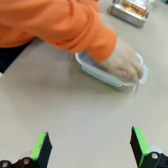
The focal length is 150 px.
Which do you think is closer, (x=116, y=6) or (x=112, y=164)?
(x=112, y=164)

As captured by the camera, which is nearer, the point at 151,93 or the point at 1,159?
the point at 151,93

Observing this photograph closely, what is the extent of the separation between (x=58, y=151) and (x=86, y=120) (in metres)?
0.11

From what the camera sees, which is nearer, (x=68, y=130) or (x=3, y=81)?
(x=68, y=130)

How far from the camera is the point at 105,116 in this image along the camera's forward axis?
392mm

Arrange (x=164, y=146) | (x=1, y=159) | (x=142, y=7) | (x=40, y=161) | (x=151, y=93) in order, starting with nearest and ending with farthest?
(x=40, y=161), (x=164, y=146), (x=151, y=93), (x=142, y=7), (x=1, y=159)

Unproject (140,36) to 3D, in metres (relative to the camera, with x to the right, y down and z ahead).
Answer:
(0.242, -0.212, 0.592)

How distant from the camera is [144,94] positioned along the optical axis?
44.8 centimetres

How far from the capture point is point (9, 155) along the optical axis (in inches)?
11.94

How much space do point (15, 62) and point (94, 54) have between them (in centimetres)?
25.9

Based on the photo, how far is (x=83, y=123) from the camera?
374 millimetres

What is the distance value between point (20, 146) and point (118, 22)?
60.4 cm

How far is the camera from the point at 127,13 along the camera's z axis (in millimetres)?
581

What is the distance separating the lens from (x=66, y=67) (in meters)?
0.45

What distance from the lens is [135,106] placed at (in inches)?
16.63

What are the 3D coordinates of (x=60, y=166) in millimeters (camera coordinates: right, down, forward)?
(-59, 196, 312)

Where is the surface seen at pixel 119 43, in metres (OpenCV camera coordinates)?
(0.088, -0.103, 0.354)

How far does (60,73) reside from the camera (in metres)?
0.44

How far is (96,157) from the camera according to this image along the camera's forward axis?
33.5cm

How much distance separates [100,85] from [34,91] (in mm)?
194

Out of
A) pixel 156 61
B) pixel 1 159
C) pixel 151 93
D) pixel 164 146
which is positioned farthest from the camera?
pixel 1 159

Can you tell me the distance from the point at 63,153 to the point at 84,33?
0.28 metres

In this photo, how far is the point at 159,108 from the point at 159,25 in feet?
1.62
